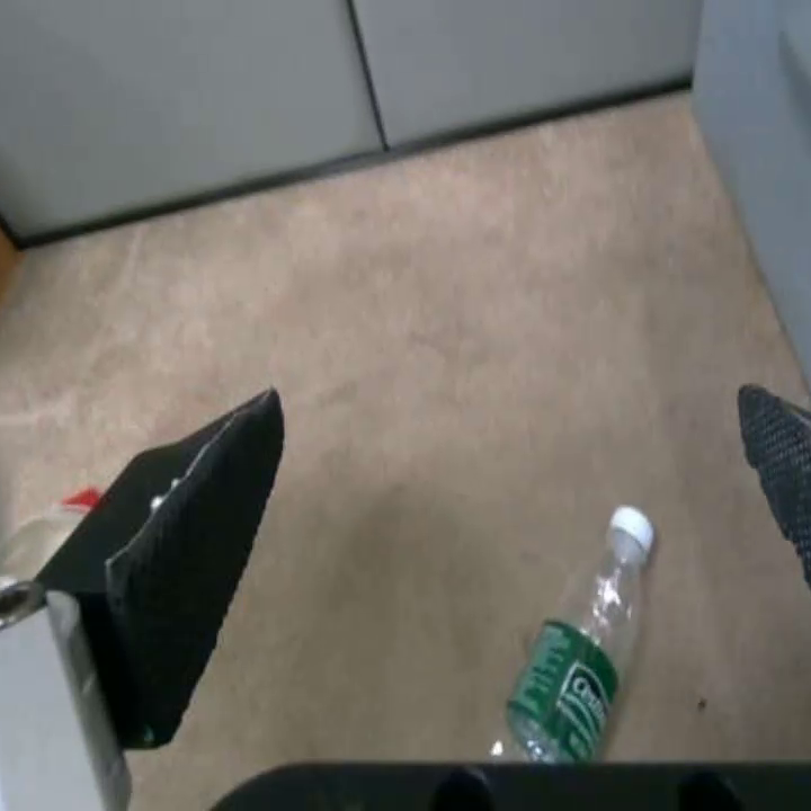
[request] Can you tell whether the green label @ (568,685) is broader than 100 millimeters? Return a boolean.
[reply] False
